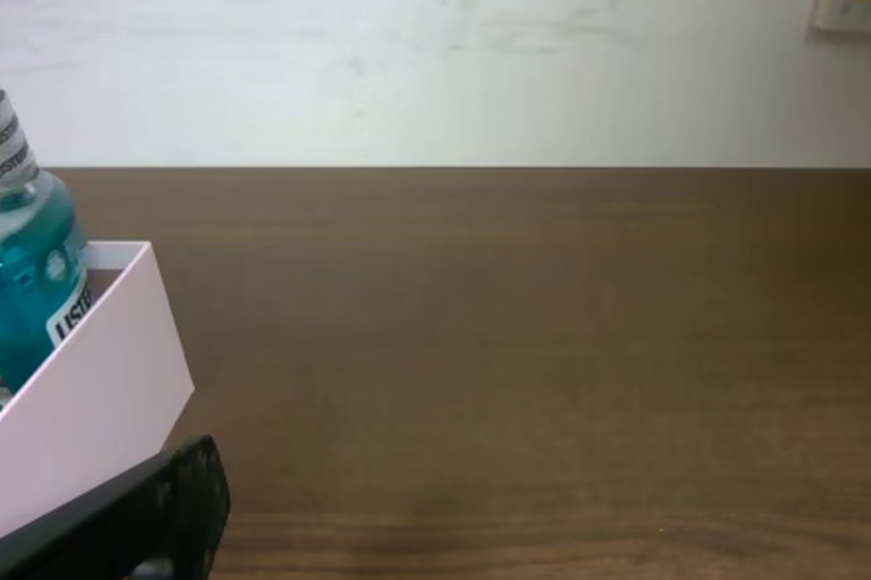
Relative to the jaws, the side-to-side position of the mouthwash bottle is 0.188 meters left.
The mouthwash bottle lies at roughly 0.226 meters from the camera.
